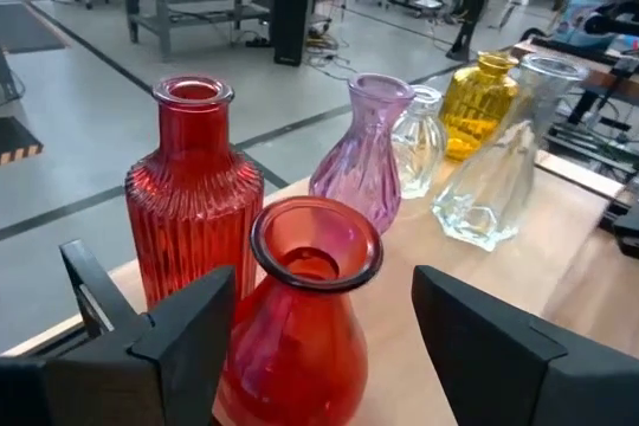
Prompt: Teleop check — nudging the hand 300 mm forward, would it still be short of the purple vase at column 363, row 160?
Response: Nope.

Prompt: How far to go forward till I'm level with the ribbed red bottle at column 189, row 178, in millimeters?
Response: Approximately 48 mm.

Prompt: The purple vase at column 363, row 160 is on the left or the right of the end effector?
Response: Right.

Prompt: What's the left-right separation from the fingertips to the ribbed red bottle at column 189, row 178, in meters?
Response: 0.051 m left.

